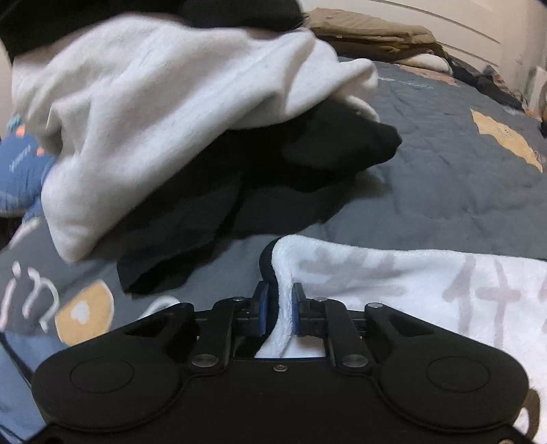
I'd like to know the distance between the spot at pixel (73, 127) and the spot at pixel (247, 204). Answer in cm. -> 15.4
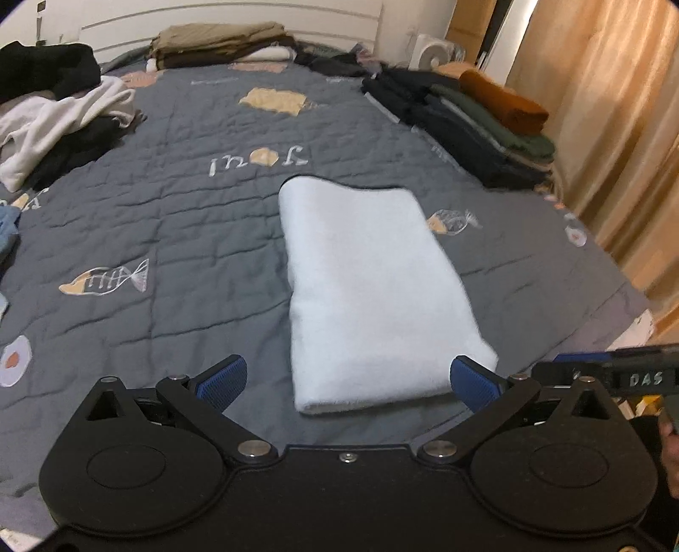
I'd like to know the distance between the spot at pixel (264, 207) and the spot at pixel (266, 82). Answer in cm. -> 78.3
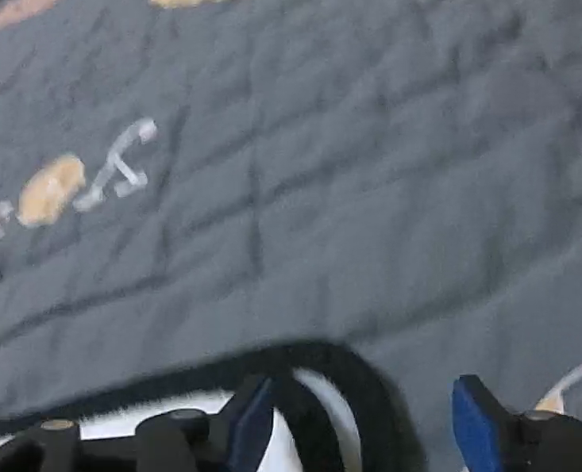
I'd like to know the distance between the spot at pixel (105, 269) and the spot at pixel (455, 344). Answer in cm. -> 19.3
